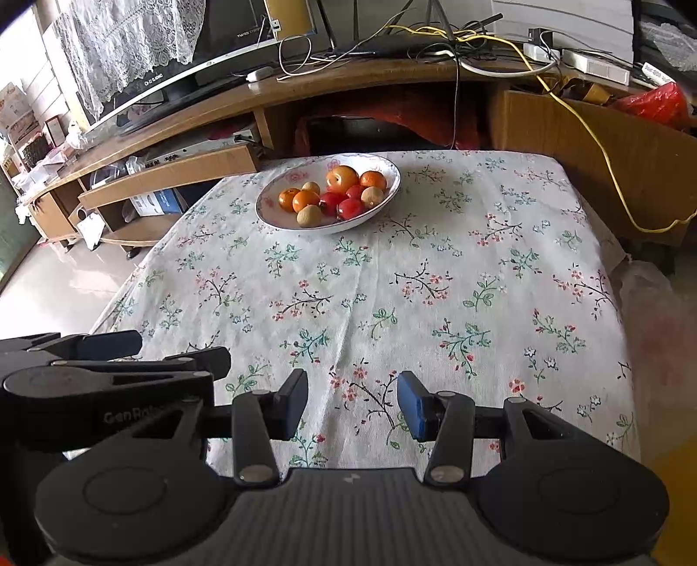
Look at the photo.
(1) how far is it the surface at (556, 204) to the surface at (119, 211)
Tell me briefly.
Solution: Going straight from the surface at (556, 204) to the surface at (119, 211) covers 45.7 in.
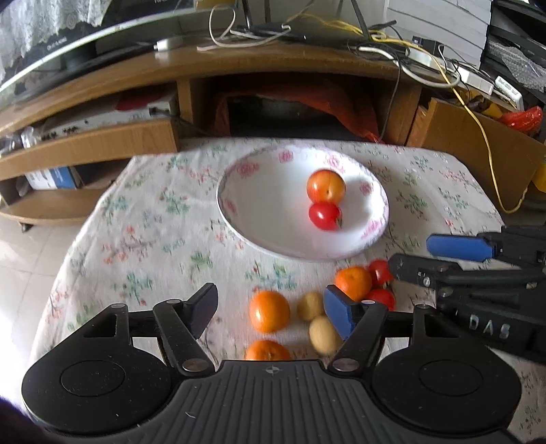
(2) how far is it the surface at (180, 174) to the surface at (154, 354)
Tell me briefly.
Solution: Going straight from the surface at (180, 174) to the surface at (154, 354) covers 9.4 in.
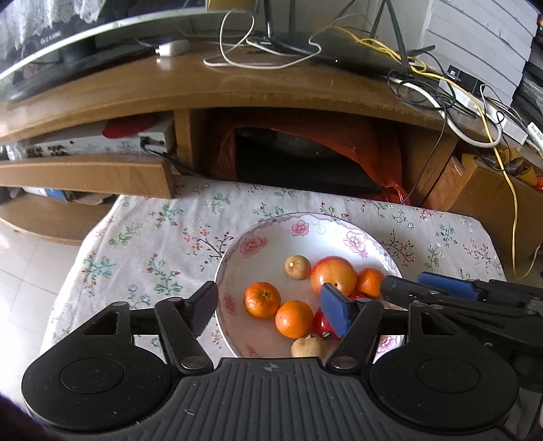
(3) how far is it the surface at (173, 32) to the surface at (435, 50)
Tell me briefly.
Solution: Going straight from the surface at (173, 32) to the surface at (435, 50) covers 26.4 in.
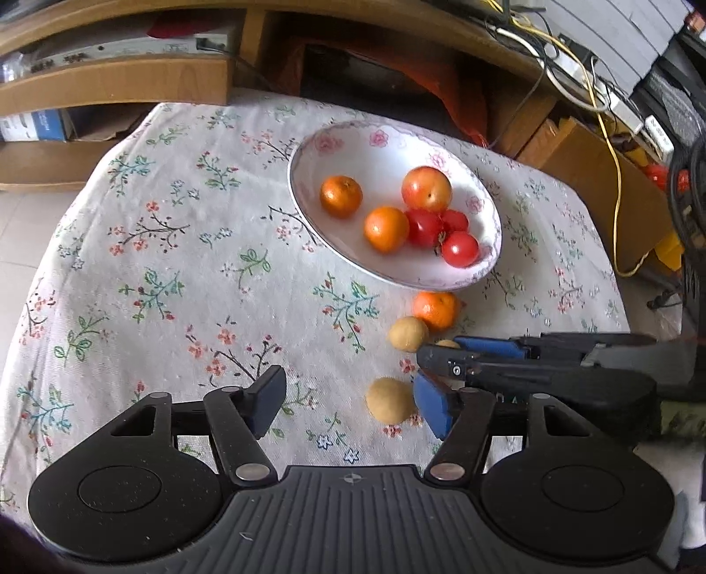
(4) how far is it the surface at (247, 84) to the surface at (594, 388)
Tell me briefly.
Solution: Going straight from the surface at (247, 84) to the surface at (594, 388) covers 16.8 in.
